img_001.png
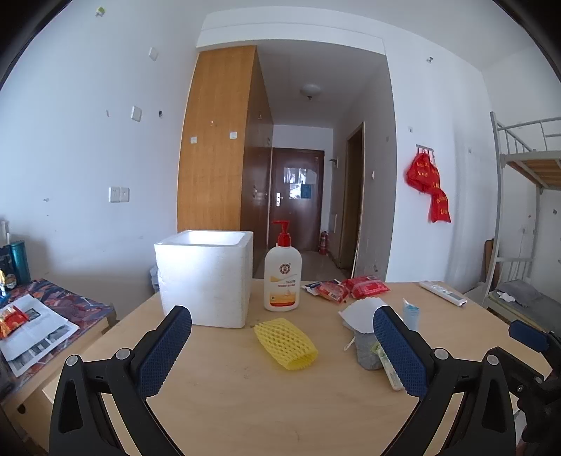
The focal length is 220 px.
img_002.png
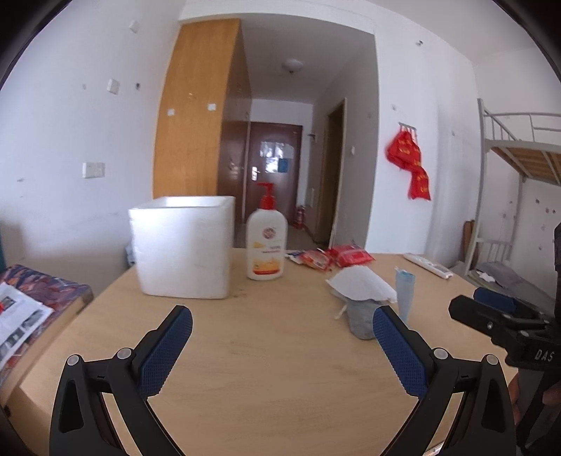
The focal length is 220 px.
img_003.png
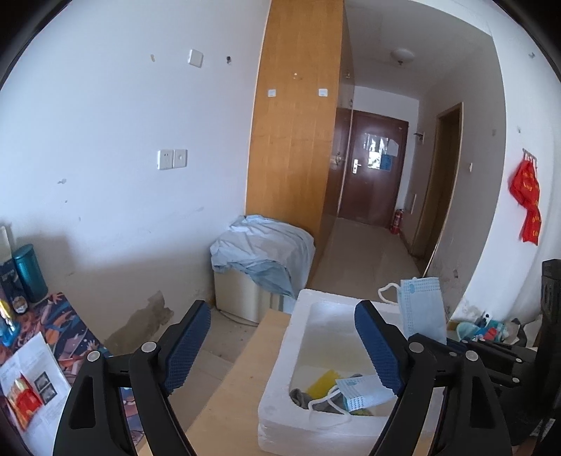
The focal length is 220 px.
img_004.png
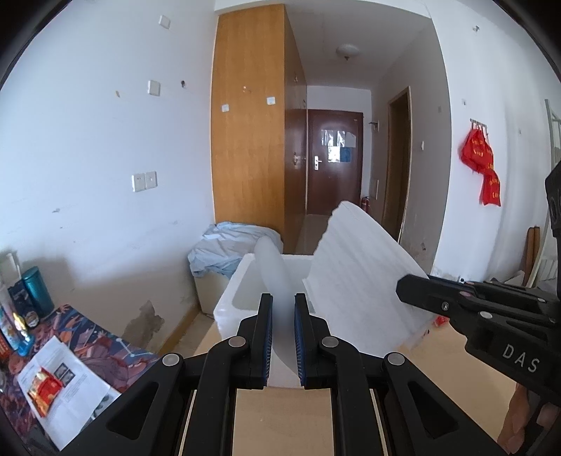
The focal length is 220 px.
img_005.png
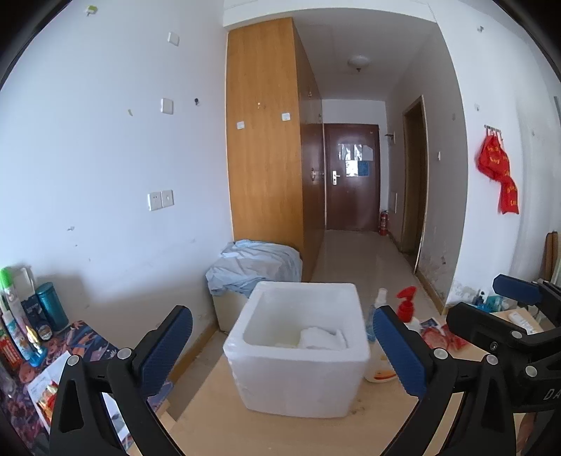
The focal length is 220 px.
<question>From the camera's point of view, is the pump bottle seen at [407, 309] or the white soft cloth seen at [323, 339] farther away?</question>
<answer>white soft cloth</answer>
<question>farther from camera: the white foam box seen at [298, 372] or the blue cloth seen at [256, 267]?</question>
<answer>blue cloth</answer>
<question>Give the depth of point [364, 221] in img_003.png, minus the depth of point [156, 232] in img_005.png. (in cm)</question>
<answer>279.9</answer>
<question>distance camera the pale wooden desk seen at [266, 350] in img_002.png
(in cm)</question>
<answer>25.3</answer>
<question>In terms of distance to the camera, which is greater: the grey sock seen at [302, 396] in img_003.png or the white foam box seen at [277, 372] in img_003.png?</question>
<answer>grey sock</answer>
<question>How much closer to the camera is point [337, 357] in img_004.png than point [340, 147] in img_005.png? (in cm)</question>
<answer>344.1</answer>
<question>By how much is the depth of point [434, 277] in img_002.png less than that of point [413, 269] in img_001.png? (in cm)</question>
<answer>116.2</answer>
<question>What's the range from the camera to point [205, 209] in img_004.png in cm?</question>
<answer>156.2</answer>
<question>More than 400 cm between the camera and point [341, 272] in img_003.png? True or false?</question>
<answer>False</answer>
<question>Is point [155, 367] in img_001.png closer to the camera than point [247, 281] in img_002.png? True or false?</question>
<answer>True</answer>
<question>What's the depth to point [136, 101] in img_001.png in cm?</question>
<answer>89.2</answer>
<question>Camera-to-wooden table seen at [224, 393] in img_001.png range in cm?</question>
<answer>22.4</answer>
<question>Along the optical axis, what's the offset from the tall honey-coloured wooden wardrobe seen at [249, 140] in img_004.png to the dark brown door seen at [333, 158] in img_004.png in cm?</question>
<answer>217.2</answer>
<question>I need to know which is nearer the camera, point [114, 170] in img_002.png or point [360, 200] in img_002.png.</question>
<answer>point [114, 170] in img_002.png</answer>
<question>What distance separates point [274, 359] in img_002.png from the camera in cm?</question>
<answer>23.8</answer>
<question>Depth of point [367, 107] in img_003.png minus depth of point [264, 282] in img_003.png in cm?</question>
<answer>178.0</answer>
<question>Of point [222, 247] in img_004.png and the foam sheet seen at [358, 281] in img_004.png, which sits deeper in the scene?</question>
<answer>point [222, 247] in img_004.png</answer>
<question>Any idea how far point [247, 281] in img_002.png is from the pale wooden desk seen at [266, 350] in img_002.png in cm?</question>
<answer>19.5</answer>
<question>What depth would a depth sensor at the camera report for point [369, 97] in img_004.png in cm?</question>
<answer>304.7</answer>
